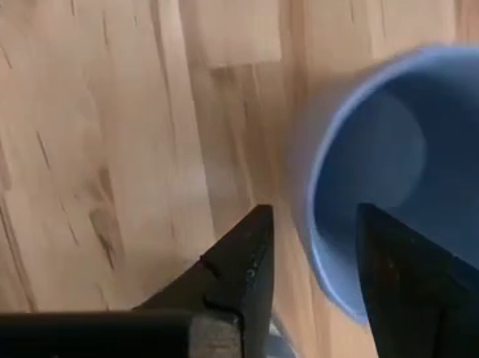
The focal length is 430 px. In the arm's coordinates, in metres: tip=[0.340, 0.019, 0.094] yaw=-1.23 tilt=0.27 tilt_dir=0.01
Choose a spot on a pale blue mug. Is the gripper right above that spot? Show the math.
Pale blue mug: at (455, 175)
Where the gripper would land: (279, 165)
Error right in the image ≈ 0.073 m
Error up in the image ≈ 0.000 m
Image right, in the arm's axes = (cos(yaw), sin(yaw)) = (cos(-1.23), sin(-1.23)) = (0.334, -0.942)
Image up, in the arm's axes = (-sin(yaw), cos(yaw)) = (0.942, 0.334)
Move = error right · image right + error up · image up = 0.073 · (0.334, -0.942) + 0.000 · (0.942, 0.334) = (0.024, -0.069) m
Target = tip + move = (0.340, 0.019) + (0.024, -0.069) = (0.364, -0.050) m
Distance to move = √(0.024² + (-0.069)²) = 0.073 m
Lined up (within 0.02 m)? 0.073 ≥ 0.02, so no
